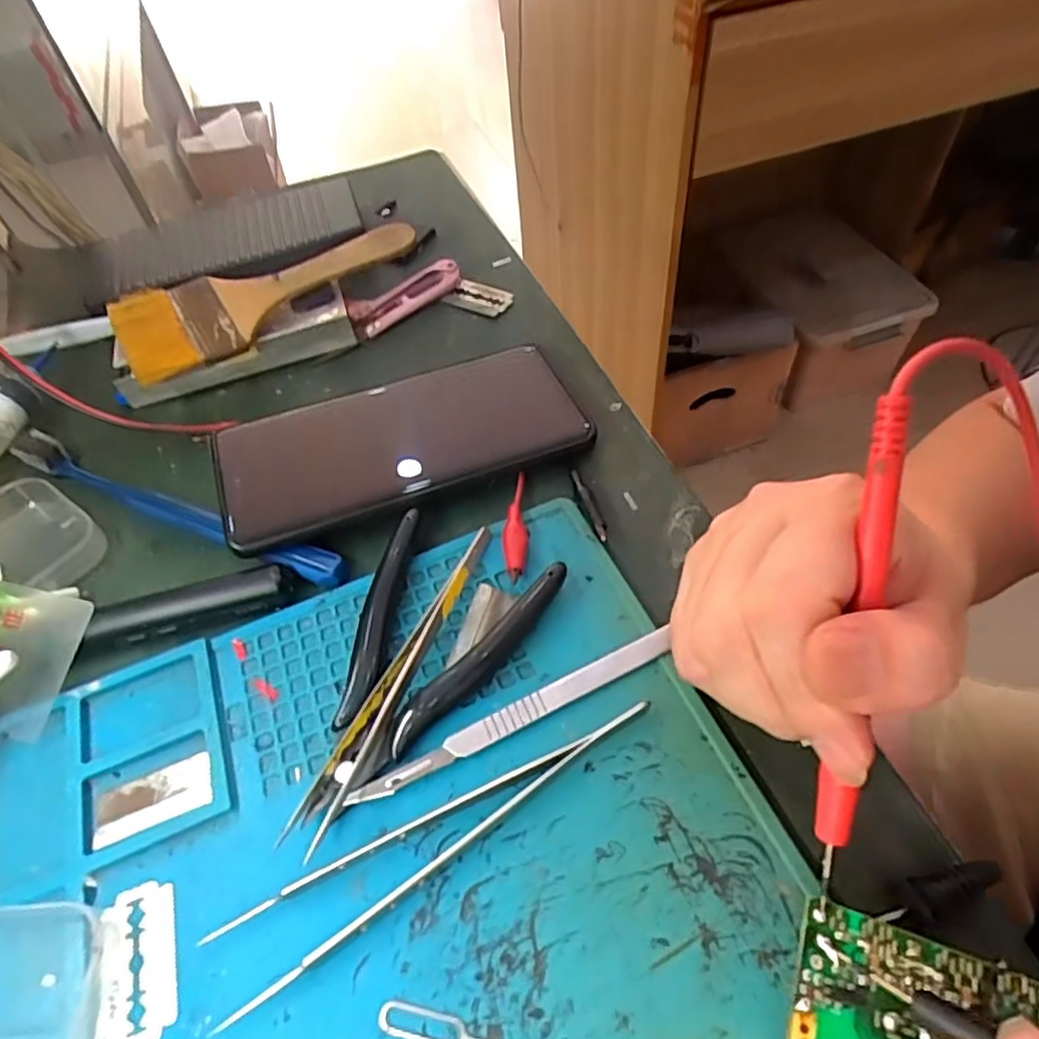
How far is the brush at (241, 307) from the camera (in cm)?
35.0
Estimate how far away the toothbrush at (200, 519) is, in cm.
29.4
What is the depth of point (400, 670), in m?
0.23
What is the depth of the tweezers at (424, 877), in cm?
21.0
